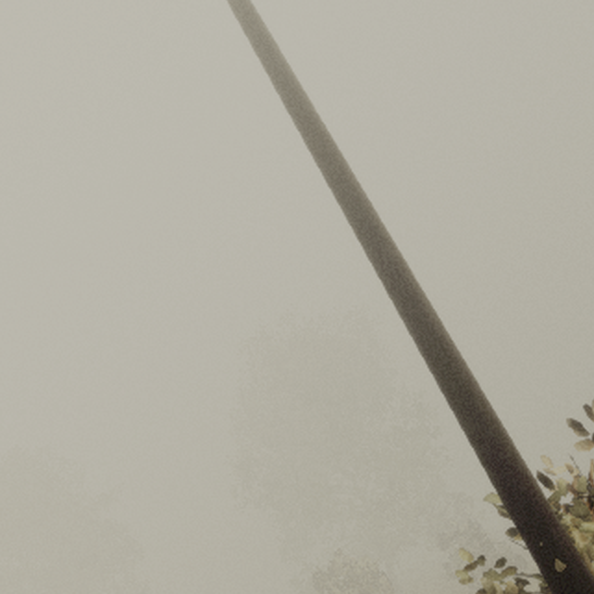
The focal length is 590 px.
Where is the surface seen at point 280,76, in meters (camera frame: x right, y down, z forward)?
(-0.19, -2.18, 5.61)

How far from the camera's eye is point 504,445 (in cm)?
437

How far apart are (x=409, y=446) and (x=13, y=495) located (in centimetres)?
2527

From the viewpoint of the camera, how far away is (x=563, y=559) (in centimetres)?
412

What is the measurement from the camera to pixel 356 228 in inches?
199

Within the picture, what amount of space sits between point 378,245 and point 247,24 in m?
2.86

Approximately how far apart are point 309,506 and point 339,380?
820cm

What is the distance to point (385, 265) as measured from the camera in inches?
192

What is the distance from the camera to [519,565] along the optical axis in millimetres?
28107

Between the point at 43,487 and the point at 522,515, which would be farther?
the point at 43,487

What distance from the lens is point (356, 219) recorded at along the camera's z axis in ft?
16.6

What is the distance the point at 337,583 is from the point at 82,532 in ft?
75.0

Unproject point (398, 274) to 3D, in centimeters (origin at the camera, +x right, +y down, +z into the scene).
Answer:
(77, -21, 483)
